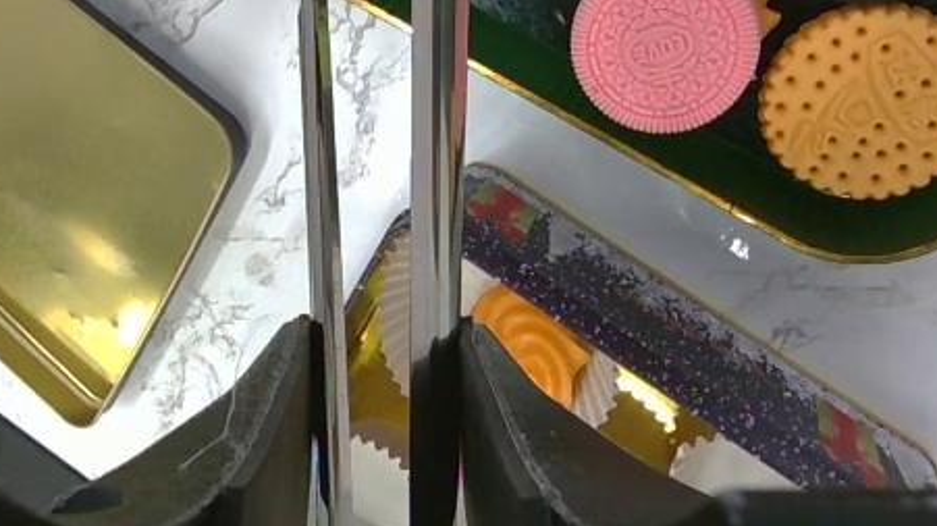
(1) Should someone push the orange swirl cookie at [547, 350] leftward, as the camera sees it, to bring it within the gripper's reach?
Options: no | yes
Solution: yes
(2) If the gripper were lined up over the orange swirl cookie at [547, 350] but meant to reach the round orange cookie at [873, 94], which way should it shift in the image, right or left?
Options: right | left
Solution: right
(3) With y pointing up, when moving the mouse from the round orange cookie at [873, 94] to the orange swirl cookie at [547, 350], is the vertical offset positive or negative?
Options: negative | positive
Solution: negative
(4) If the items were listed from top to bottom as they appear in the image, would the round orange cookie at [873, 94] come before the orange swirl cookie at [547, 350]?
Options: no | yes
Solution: yes
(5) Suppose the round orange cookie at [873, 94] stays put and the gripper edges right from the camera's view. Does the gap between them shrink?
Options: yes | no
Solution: yes
